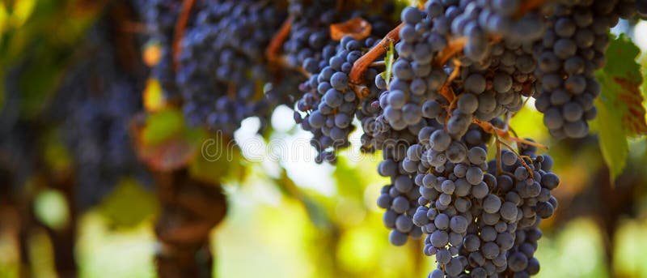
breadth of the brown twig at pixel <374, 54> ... 0.7 cm
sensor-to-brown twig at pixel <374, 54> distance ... 43.4 cm
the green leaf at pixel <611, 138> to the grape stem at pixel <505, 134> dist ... 9.8 cm
